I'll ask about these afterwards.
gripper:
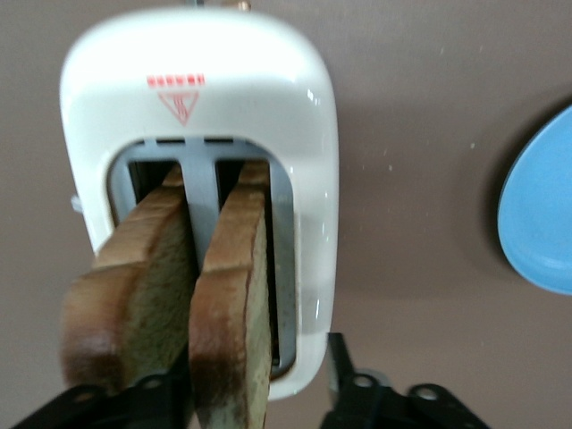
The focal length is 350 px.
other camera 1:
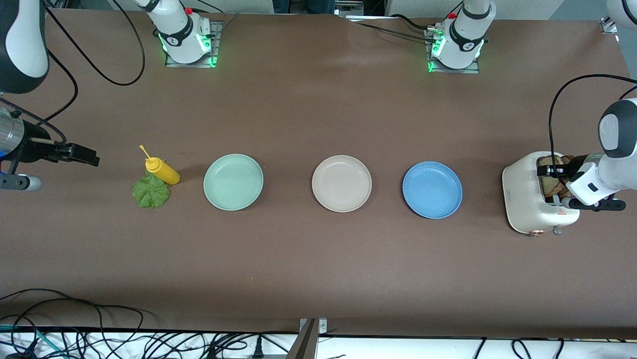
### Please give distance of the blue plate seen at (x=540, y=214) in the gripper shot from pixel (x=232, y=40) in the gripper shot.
Around 320 millimetres.

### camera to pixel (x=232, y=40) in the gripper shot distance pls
Around 137 millimetres.

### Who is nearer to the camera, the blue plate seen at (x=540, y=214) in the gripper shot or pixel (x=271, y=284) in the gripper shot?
Pixel (x=271, y=284) in the gripper shot.

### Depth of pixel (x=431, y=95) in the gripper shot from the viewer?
Around 289 millimetres.

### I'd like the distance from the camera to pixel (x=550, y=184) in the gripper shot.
Around 307 millimetres.

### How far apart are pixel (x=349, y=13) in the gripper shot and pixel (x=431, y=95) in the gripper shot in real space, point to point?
Around 94 millimetres.

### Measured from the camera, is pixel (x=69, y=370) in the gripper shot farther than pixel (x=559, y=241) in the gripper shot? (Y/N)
N.

